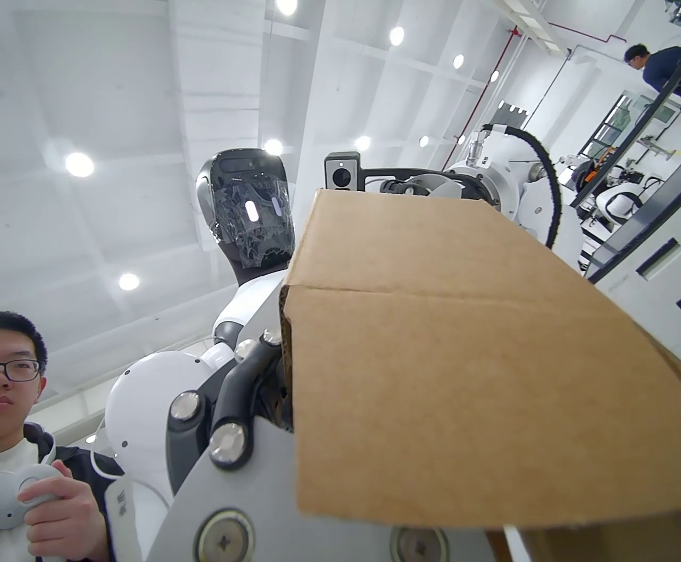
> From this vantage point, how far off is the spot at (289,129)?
401 cm
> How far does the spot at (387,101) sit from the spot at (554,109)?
351 cm
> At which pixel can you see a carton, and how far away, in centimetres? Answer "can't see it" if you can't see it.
(453,347), 5 cm
